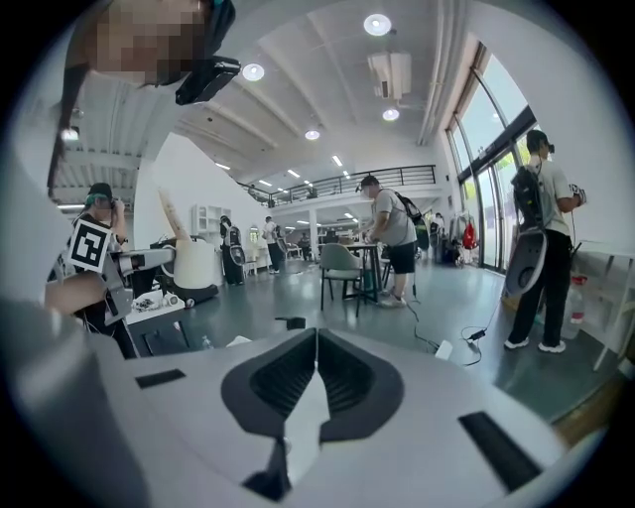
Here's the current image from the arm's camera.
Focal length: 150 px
Need depth of point [457, 255] from the camera. Use m. Answer in a sentence.
Answer: It's about 3.24 m away.
Could you estimate how far point [203, 333] is from the camera (m)? Tell me briefly.
Answer: Depth: 1.17 m.
Point [213, 241] is how far from the camera (m)? Tell me briefly.
Answer: Roughly 3.11 m from the viewpoint.
Is it the case that point [313, 158] is closer to the camera than point [226, 283]? Write 1 for yes and 0 for no.
Answer: 0
Could you estimate how far point [308, 177] is from the camera (m)? Tell me briefly.
Answer: 8.54 m.
Camera distance of point [301, 148] (m)? Answer in a sentence.
Answer: The depth is 6.56 m.
Tell me the distance between point [213, 241] and point [203, 333]. Use m. Tell me briefly.
Answer: About 2.62 m.
